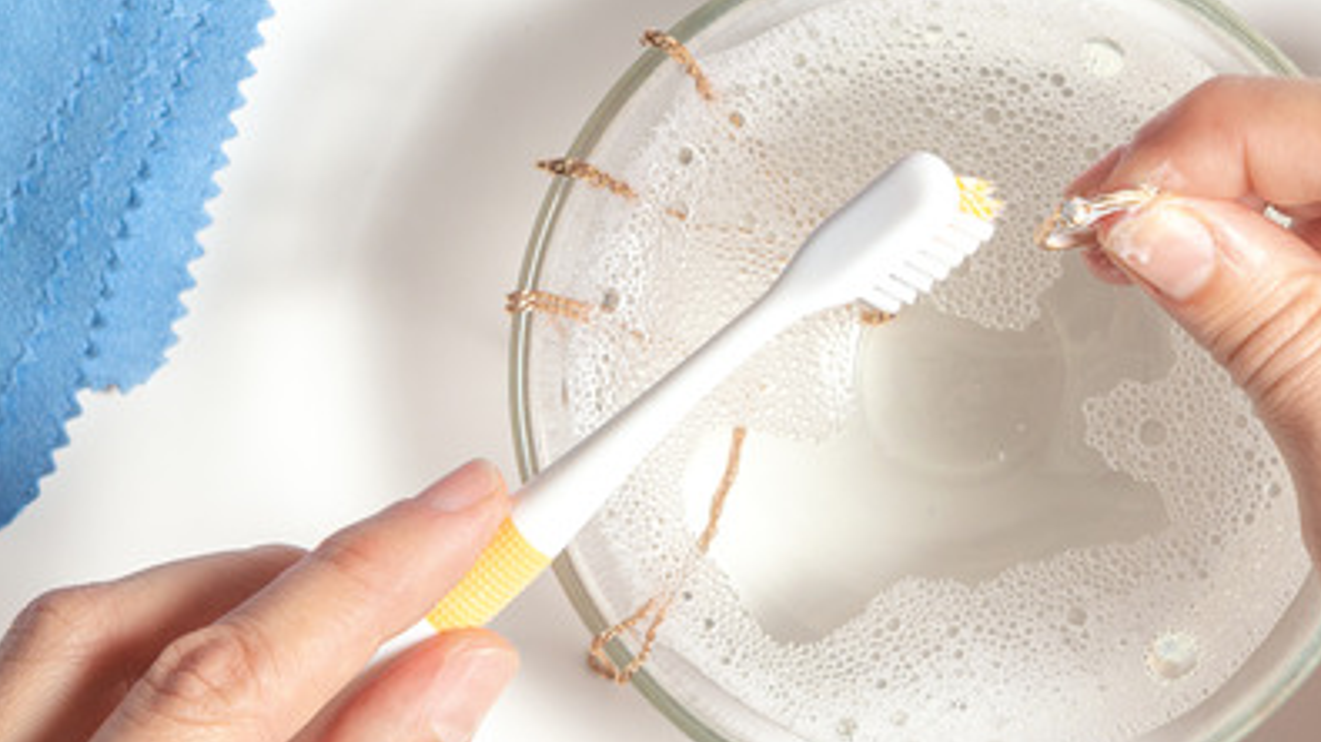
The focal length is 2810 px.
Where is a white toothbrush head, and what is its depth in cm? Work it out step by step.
Pixel: (894, 235)
Edges: (787, 289), (991, 185)
Span in pixels = sqrt((991 - 787)**2 + (289 - 185)**2) = 229 px
Real span ~ 3.4 cm
Distance from the camera = focal length * real span / span in pixels = 2810 * 3.4 / 229 = 41.7 cm
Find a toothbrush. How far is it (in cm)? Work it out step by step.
Pixel: (817, 275)
Edges: (416, 630), (984, 182)
Span in pixels = sqrt((984 - 416)**2 + (630 - 182)**2) = 723 px
Real span ~ 10.7 cm
Distance from the camera = focal length * real span / span in pixels = 2810 * 10.7 / 723 = 41.6 cm
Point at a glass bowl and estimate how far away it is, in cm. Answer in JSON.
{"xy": [934, 442], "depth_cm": 49.3}
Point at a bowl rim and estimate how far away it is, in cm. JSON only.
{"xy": [526, 332], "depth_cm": 46.0}
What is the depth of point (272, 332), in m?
0.49
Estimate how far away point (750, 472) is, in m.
0.48
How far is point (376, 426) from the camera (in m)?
0.49
